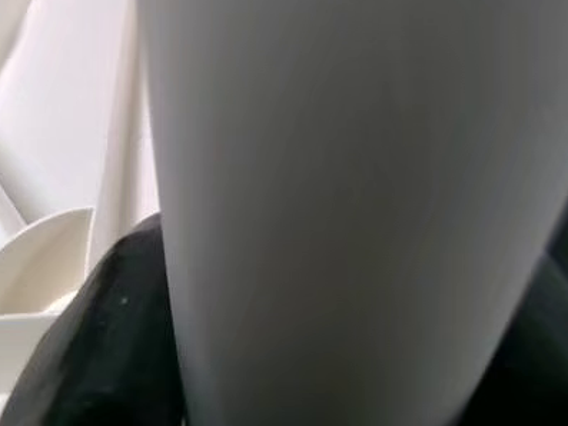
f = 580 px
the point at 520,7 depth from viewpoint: 1.9 in.
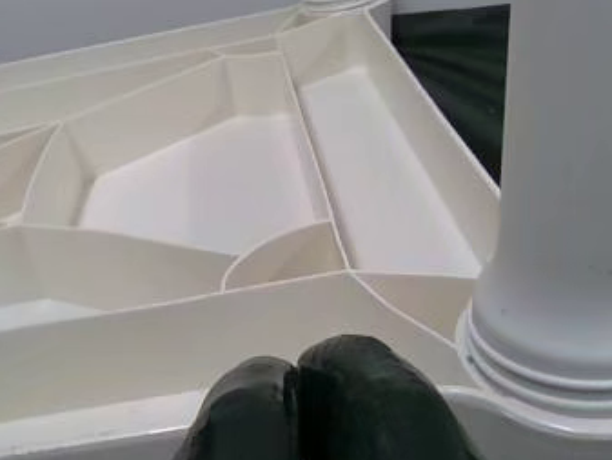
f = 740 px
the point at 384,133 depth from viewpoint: 13.3 in.
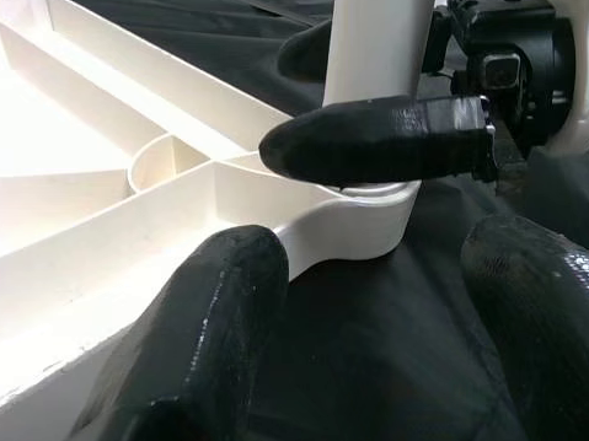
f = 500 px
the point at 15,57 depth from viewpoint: 12.4 in.
